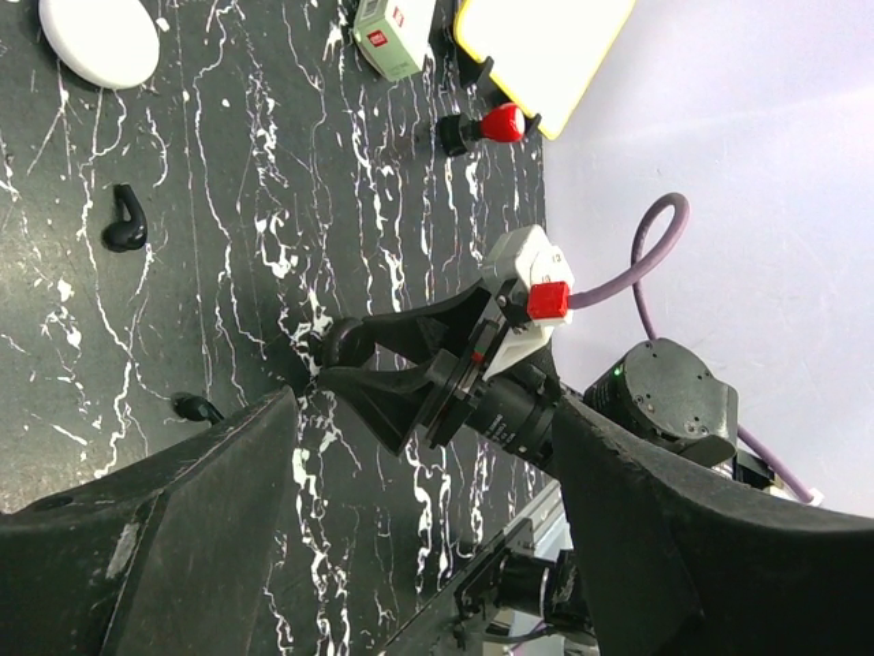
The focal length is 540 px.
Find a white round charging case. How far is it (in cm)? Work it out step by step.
Position in the image: (99, 38)
Opposite edges: (49, 45), (159, 45)
Size in the image = 159 - 49 = 110 px
Actual size ≈ 4.8 cm
Depth = focal length * actual size / size in the image = 540 * 4.8 / 110 = 23.6 cm
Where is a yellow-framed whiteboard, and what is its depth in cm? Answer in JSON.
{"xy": [540, 48], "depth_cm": 61.0}
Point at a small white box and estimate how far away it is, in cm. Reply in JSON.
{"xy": [392, 34], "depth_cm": 40.3}
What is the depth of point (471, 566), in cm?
57.7
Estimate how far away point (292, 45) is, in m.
0.36
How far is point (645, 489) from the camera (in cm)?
8.8
